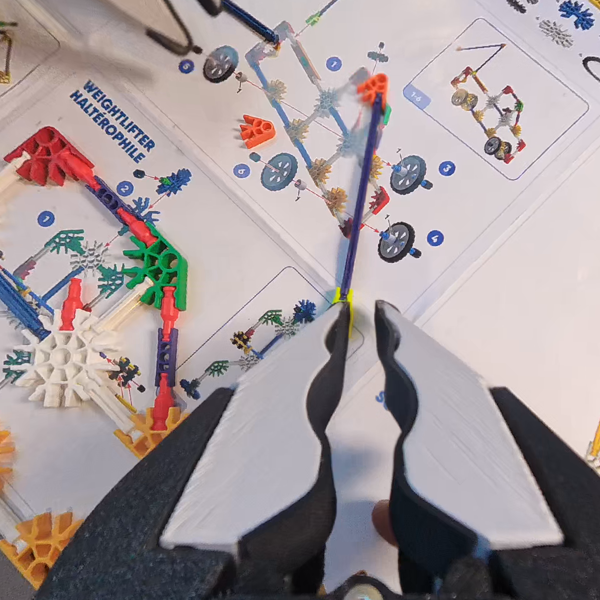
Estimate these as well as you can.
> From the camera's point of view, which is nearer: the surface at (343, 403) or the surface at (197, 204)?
Of the two, the surface at (343, 403) and the surface at (197, 204), the one nearest the camera is the surface at (343, 403).
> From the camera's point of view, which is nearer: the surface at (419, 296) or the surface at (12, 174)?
Of the two, the surface at (419, 296) and the surface at (12, 174), the one nearest the camera is the surface at (419, 296).
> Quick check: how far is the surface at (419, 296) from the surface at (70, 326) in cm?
Taking depth into account, the surface at (419, 296) and the surface at (70, 326) are 13.7cm apart.
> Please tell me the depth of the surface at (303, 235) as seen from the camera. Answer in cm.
The estimated depth of the surface at (303, 235) from the camera is 17.4cm.
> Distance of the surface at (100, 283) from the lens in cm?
In camera coordinates, the surface at (100, 283) has a depth of 18.2cm.
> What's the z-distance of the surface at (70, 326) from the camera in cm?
The surface at (70, 326) sits 17.2cm from the camera.
